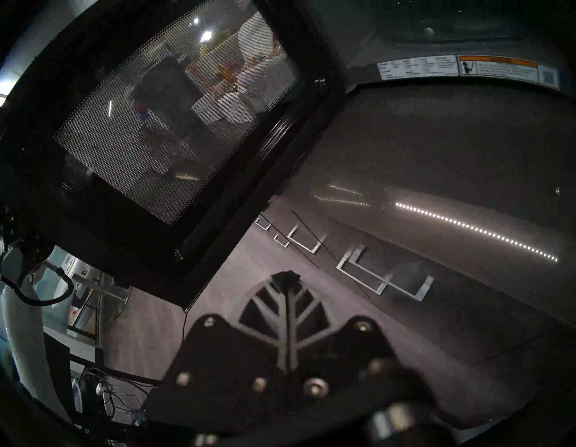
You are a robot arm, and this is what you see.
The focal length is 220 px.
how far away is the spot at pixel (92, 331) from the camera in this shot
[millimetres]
2412 mm, roughly.
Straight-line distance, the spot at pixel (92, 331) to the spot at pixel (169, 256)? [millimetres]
Around 3596 mm, point to point.
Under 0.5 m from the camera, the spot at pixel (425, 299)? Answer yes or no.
yes
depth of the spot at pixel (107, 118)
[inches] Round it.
I'd say 7 in.
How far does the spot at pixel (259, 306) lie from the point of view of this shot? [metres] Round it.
Estimated at 0.09 m.
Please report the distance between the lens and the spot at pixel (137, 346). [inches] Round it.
72 in or so.
